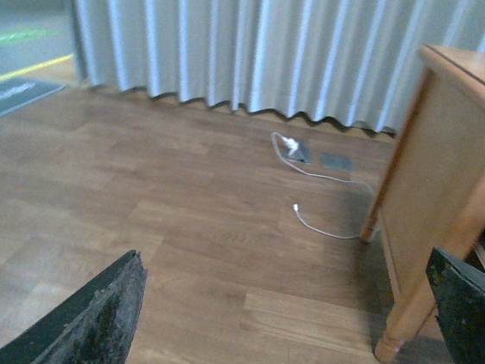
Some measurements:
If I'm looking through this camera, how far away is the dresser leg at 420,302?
Approximately 535 millimetres

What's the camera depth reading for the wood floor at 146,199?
Approximately 1043 millimetres

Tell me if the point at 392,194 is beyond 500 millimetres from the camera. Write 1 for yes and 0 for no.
1

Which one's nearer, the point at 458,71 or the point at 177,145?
The point at 458,71

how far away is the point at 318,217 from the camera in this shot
Approximately 1057 millimetres

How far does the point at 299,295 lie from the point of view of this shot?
Approximately 785 millimetres

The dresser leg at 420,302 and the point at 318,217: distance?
Approximately 531 millimetres

